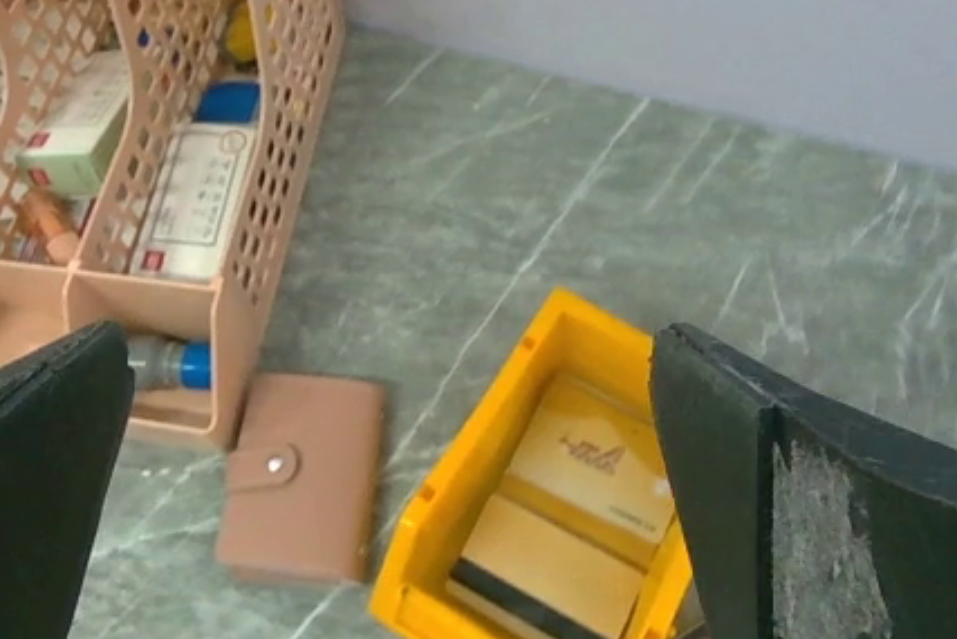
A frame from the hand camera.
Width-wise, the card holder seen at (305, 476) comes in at 3.2 inches.
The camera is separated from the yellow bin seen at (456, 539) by 17.3 inches.
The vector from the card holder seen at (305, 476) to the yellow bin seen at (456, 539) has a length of 3.4 inches.
